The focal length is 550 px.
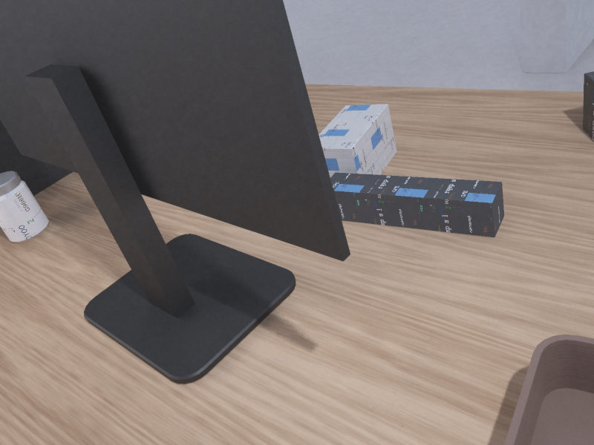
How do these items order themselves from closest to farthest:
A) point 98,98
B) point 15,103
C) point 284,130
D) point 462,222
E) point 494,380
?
1. point 284,130
2. point 494,380
3. point 98,98
4. point 462,222
5. point 15,103

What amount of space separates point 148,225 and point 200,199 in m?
0.110

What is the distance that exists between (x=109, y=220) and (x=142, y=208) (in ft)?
0.154

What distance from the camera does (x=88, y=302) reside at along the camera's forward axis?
2.143 feet

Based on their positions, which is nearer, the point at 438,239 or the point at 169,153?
the point at 169,153

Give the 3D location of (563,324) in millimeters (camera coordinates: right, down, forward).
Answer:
(223, 85, 460)

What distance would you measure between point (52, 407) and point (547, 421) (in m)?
0.444

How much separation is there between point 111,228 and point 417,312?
314mm

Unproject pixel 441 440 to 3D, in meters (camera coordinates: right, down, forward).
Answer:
(0.106, 0.160, 0.404)

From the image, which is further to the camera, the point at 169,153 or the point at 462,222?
the point at 462,222

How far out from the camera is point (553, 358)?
391 mm

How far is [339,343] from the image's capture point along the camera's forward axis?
0.509 metres

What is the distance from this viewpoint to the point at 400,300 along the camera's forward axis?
0.534m

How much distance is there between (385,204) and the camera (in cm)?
62.1

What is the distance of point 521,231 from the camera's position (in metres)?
0.570

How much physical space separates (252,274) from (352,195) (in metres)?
0.147

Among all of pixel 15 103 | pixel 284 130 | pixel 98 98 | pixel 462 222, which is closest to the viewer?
pixel 284 130

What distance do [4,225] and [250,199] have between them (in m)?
0.600

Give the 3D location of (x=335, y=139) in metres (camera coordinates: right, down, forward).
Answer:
(0.049, -0.105, 0.691)

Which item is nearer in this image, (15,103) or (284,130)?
(284,130)

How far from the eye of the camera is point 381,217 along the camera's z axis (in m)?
0.636

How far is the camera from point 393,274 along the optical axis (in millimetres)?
568

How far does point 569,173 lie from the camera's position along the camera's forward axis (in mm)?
631
